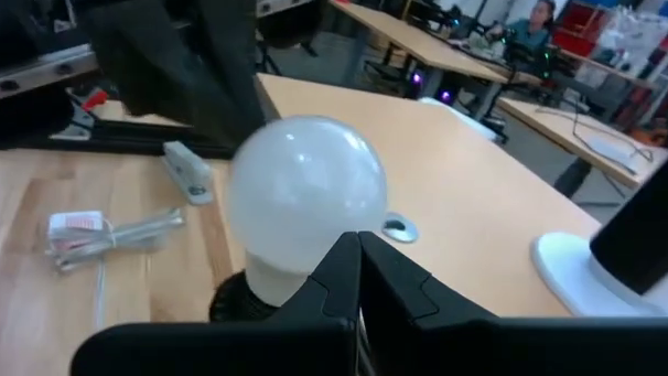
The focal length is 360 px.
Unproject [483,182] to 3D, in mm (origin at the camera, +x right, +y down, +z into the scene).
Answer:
(360, -14, 870)

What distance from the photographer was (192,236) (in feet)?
1.502

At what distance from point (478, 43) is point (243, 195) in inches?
133.46

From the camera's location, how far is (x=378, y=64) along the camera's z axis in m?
3.610

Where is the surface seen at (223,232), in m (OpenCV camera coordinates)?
(-0.148, 0.059, 0.481)

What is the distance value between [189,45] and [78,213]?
38.1 cm

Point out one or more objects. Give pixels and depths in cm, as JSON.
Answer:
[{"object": "bulb", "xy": [305, 200], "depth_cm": 12.6}]

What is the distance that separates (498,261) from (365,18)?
285.4 cm

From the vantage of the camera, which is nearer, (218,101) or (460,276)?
(218,101)

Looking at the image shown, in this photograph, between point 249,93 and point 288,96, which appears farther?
point 288,96

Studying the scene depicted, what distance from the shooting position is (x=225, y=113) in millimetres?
148

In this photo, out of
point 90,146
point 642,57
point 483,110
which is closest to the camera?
point 90,146

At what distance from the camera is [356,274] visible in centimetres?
7.7

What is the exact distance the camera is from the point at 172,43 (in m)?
0.146

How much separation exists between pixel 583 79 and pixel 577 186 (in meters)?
4.161

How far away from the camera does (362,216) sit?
13.0cm

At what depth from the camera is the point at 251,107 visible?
0.151 meters

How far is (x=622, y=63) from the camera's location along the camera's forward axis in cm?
441.0
